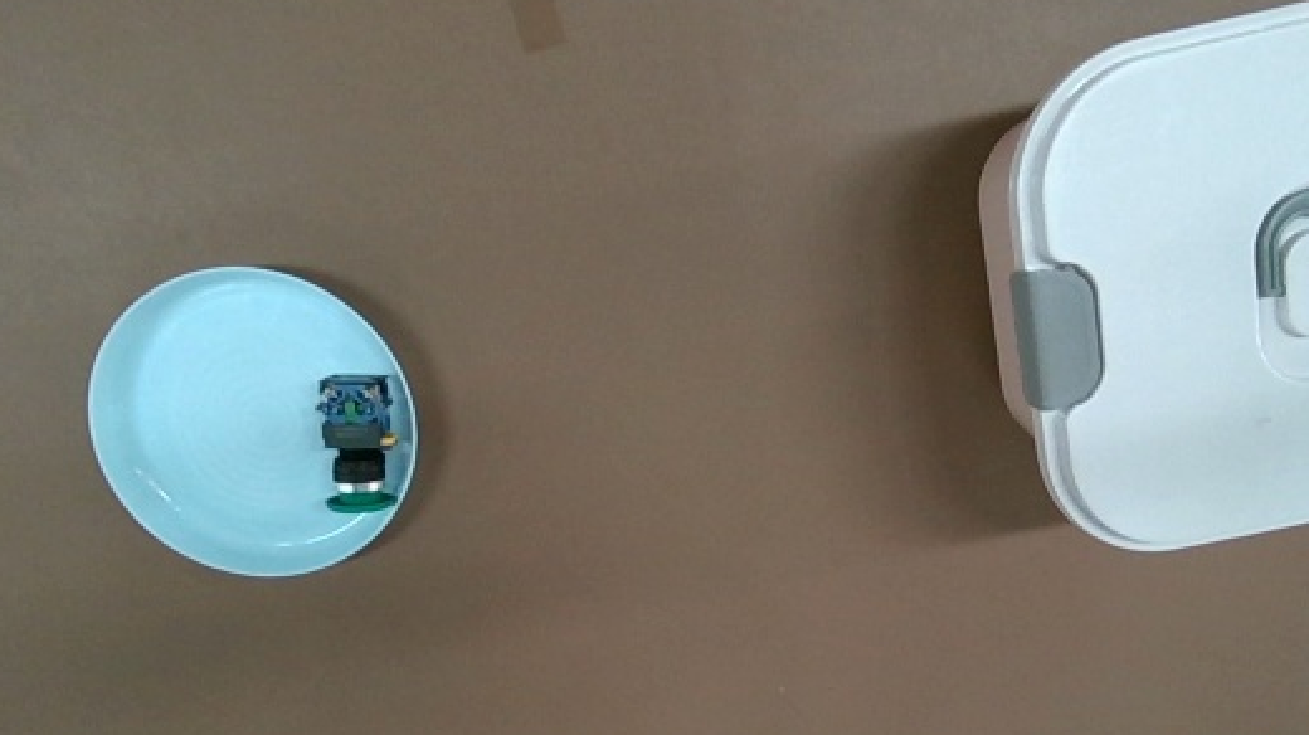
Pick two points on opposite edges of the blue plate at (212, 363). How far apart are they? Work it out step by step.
Physical size ≈ 18.2 cm
Edges: (252, 270), (252, 575)
Apparent size = 575 − 270 = 305 px
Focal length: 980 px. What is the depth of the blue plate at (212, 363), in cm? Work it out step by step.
Depth = focal length × physical size / apparent size = 980 × 18.2 / 305 = 58.5 cm
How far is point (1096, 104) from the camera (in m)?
0.407
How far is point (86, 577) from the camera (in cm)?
59.4
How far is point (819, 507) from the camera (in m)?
0.612
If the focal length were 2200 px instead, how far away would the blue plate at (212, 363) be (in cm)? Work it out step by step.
Depth = focal length × physical size / apparent size = 2200 × 18.2 / 305 = 131.3 cm
